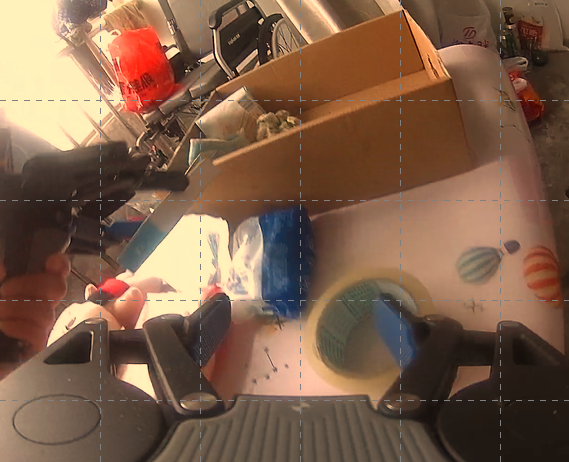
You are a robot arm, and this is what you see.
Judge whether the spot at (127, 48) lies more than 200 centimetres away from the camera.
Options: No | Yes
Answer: No
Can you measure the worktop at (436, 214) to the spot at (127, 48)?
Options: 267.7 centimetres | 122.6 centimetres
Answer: 122.6 centimetres
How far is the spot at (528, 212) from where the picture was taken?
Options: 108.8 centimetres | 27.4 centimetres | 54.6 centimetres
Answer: 27.4 centimetres
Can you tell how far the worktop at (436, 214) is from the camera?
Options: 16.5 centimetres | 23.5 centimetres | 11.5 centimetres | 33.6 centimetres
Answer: 33.6 centimetres
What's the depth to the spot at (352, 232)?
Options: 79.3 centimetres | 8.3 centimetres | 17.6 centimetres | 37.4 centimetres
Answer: 37.4 centimetres
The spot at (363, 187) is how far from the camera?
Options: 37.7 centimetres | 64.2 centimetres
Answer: 37.7 centimetres
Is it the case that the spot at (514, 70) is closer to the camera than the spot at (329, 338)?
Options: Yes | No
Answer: No
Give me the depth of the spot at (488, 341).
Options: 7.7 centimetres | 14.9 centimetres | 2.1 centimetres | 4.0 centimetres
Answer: 7.7 centimetres
